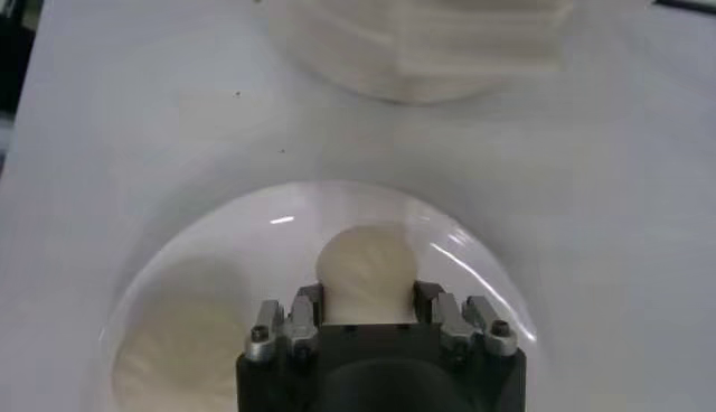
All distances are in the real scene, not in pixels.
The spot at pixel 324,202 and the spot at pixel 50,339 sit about 0.22 meters from each other.
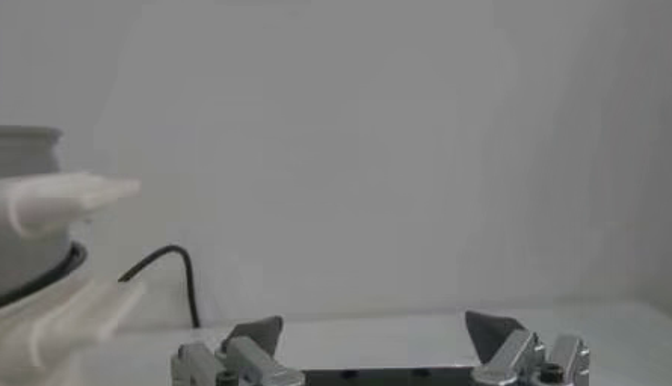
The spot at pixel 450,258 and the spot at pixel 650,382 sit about 0.25 meters from each other.
